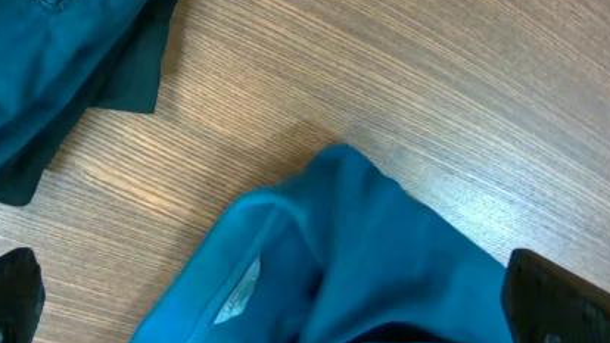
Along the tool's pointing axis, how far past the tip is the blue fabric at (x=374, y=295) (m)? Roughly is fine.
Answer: about 0.11 metres
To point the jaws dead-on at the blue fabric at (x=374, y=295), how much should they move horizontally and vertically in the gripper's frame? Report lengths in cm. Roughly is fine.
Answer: 5 centimetres to the right, 13 centimetres down
